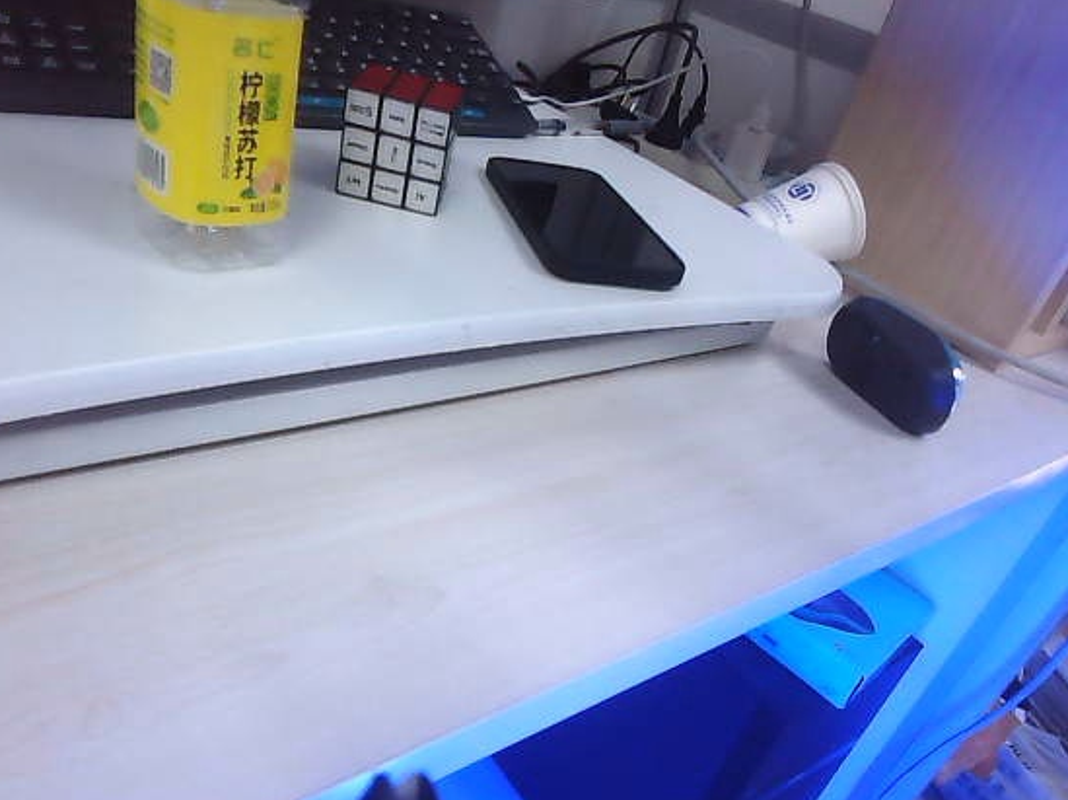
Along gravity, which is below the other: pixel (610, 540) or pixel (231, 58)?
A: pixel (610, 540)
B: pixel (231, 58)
A
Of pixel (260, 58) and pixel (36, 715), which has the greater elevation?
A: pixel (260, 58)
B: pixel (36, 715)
A
